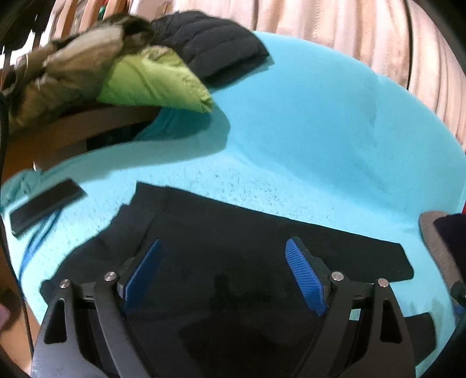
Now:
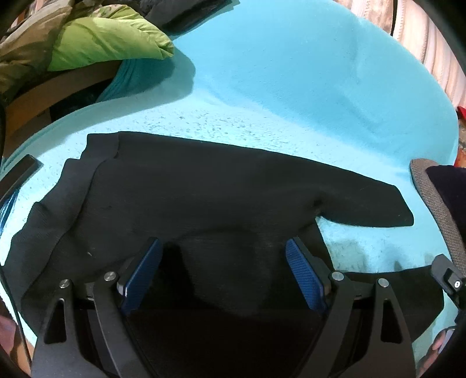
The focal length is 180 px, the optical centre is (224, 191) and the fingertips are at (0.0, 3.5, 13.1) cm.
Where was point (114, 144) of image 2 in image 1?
[162, 198]
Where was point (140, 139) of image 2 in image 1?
[186, 197]
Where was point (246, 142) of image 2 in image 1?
[272, 208]
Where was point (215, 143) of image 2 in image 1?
[247, 209]
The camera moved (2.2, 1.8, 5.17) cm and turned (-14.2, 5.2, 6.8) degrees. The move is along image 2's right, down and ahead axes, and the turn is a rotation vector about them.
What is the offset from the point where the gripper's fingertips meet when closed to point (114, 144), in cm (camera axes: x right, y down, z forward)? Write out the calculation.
In image 1: (162, 198)
Lens distortion: too large to triangulate
Depth ≈ 18.9 cm
Right of the camera ≈ -13.7 cm
Down from the camera ≈ -5.9 cm
From the fingertips = (right, down, depth) - fingertips = (-13.7, -5.9, 18.9) - (0.0, 3.5, 13.1) = (-13.7, -9.4, 5.8) cm
Is that point where the fingertips would close? no
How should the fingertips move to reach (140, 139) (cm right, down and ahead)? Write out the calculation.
In image 1: (186, 197)
Lens distortion: too large to triangulate
Depth ≈ 19.9 cm
Right of the camera ≈ -10.5 cm
Down from the camera ≈ -6.4 cm
From the fingertips = (right, down, depth) - fingertips = (-10.5, -6.4, 19.9) - (0.0, 3.5, 13.1) = (-10.5, -9.9, 6.8) cm
Is that point where the fingertips would close? no
